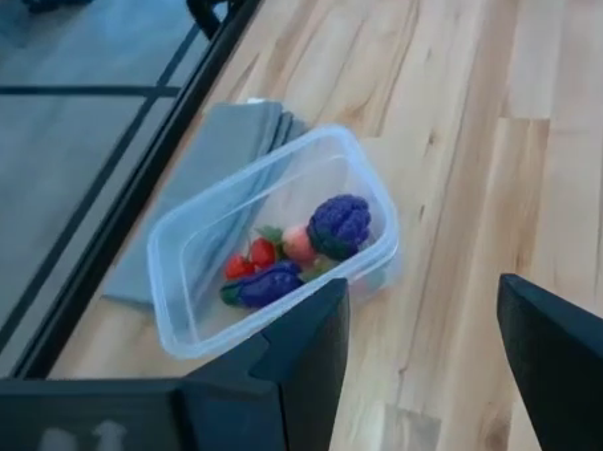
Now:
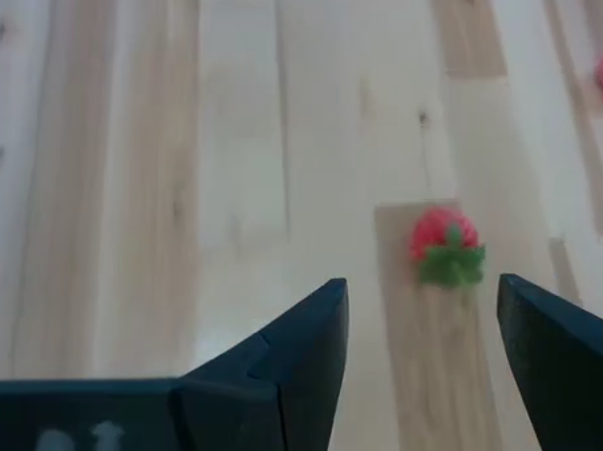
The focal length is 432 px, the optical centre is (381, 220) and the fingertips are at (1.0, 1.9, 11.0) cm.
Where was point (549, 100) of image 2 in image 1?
out of view
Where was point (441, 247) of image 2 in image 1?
out of view
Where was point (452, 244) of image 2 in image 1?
out of view
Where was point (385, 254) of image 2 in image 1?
out of view
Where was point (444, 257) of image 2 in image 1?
out of view
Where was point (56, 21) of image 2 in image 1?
[460, 135]
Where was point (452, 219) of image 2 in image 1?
out of view
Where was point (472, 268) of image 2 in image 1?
out of view
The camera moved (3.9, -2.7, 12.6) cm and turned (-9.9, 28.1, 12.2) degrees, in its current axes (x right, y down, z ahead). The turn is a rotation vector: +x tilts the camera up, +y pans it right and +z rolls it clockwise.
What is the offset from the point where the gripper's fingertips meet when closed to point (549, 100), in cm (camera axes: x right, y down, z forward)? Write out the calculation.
Match in image 1: out of view, so can't triangulate
Depth by eye: about 25.2 cm
Right of the camera = (x - centre x) * depth / focal length = (549 - 381) * 25.2 / 432 = 9.8 cm
Down from the camera = (y - centre y) * depth / focal length = (100 - 220) * 25.2 / 432 = -7.0 cm
Offset = (right, down, depth) - fingertips = (9.8, -7.0, 25.2) - (1.0, 1.9, 11.0) = (8.8, -8.9, 14.2) cm
Is that point where the fingertips would close? no
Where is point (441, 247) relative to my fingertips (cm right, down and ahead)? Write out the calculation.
Match in image 1: out of view, so can't triangulate
Depth by eye: about 18.9 cm
Right of the camera = (x - centre x) * depth / focal length = (441 - 381) * 18.9 / 432 = 2.6 cm
Down from the camera = (y - centre y) * depth / focal length = (247 - 220) * 18.9 / 432 = 1.2 cm
Offset = (right, down, depth) - fingertips = (2.6, 1.2, 18.9) - (1.0, 1.9, 11.0) = (1.6, -0.7, 7.9) cm
Is that point where the fingertips would close? no
